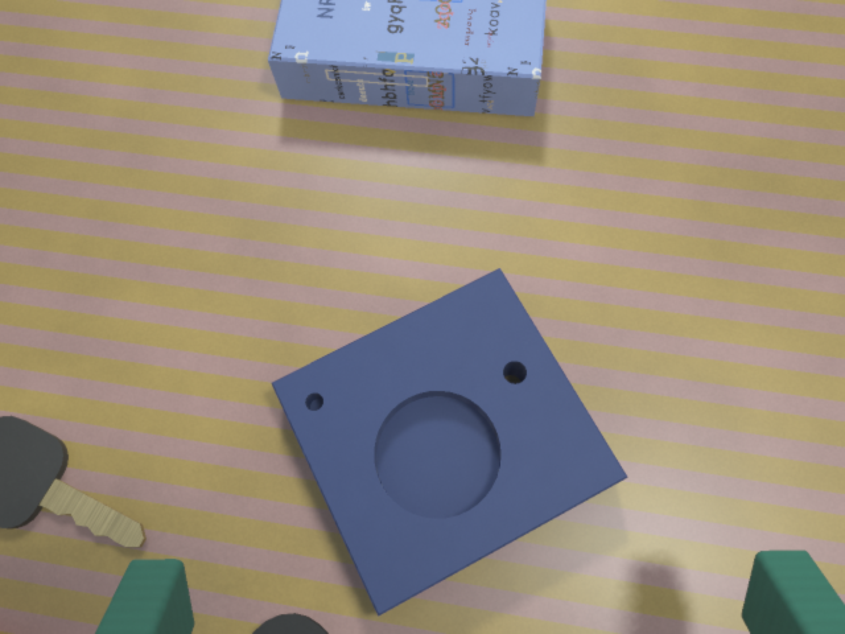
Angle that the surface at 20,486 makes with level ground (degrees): 0 deg
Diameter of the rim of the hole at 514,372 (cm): 0.6 cm
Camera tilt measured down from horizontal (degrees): 70 deg
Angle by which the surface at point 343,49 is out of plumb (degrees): 90 deg
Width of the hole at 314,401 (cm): 0.5 cm
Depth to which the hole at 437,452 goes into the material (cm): 0.6 cm
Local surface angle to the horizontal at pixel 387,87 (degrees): 90 deg
